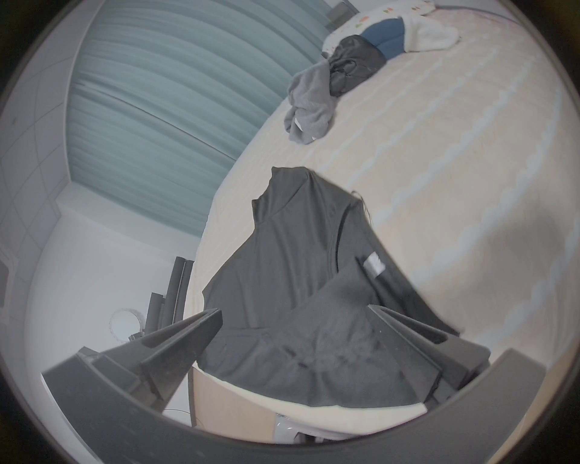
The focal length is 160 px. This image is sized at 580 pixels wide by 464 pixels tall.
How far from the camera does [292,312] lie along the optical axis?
201mm

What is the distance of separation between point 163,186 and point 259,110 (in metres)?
1.563

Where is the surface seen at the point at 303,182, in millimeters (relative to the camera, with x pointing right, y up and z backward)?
(28, 94, -286)

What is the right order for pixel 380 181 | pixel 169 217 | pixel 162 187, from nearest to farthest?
pixel 380 181
pixel 162 187
pixel 169 217

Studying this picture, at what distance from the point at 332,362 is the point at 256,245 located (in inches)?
10.64

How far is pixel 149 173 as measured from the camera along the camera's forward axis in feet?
4.872

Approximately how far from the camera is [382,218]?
0.509 feet

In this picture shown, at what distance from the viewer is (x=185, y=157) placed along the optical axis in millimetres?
1464

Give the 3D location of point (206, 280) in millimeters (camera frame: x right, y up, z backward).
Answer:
(-357, -209, -612)

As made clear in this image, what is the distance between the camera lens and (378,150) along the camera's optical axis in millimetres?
186

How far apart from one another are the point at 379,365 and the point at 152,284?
2.703 metres

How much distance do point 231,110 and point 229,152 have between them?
0.439 metres

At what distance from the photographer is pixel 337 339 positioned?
13.9cm

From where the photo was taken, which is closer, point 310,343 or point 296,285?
point 310,343

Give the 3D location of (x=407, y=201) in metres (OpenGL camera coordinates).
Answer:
(0.123, 0.031, -0.138)

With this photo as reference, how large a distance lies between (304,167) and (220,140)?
1.553m

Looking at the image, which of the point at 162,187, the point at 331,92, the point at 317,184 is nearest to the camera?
the point at 317,184

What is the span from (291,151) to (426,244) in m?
0.396

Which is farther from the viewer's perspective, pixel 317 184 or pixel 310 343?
pixel 317 184

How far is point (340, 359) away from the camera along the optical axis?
12.6 centimetres

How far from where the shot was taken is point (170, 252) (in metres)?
2.070

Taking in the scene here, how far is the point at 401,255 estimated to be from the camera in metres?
0.128
